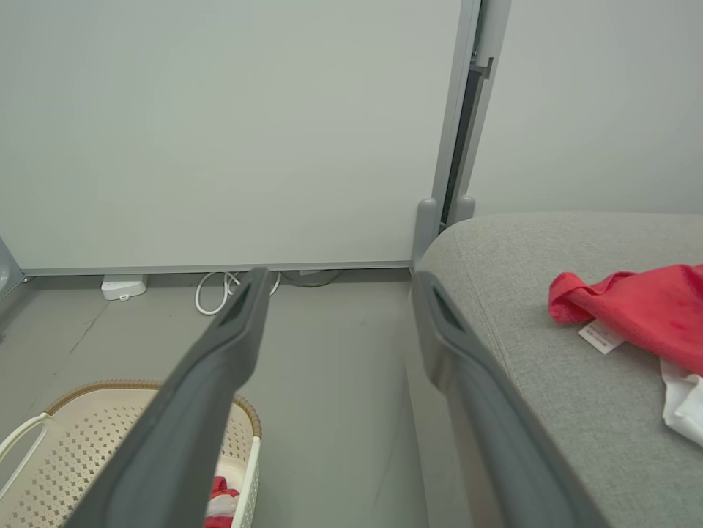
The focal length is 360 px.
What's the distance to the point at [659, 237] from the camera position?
0.40 m.
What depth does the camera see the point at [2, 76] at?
0.55 m.
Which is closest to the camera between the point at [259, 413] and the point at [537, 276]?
The point at [537, 276].
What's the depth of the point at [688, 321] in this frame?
0.26 m.
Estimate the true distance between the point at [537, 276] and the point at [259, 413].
0.49 m.
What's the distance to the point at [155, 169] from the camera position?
0.66 m.
